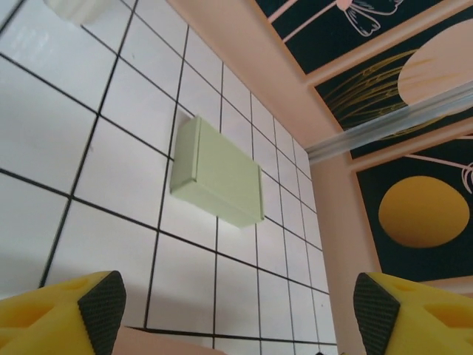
To bring the jaws onto the ribbed white vase at 77,11 vertically in the wrist view, the gripper should travel 0.10 meters up.
Along the gripper's pointing direction, the green box at 214,177 lies ahead of the fingertips by 0.27 meters.
Counting only the direction the gripper points, the ribbed white vase at 77,11 is ahead of the jaw tips by 0.28 meters.
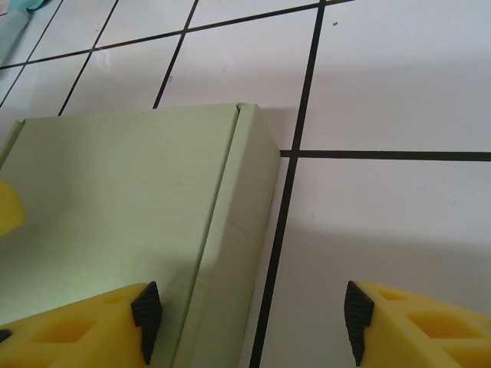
To bring the jaws onto the blue toy trowel at 14,21 vertically in the wrist view, the gripper should travel 0.09 meters up.
Along the gripper's pointing direction, the blue toy trowel at 14,21 lies ahead of the fingertips by 0.31 meters.
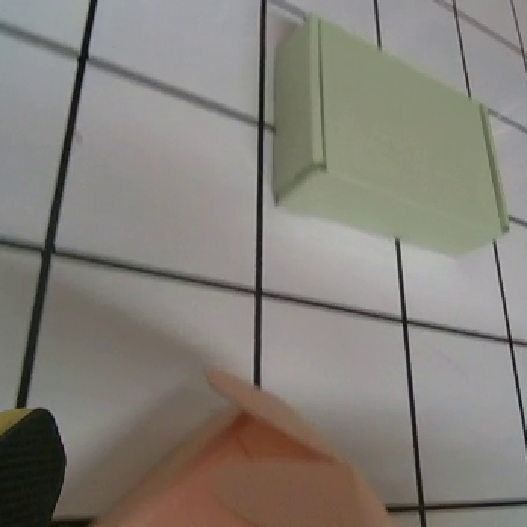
To bring the jaws onto the paper box at 255,502 vertically in the wrist view, the gripper should travel 0.14 meters down.
Along the gripper's pointing direction, the paper box at 255,502 lies ahead of the fingertips by 0.10 meters.
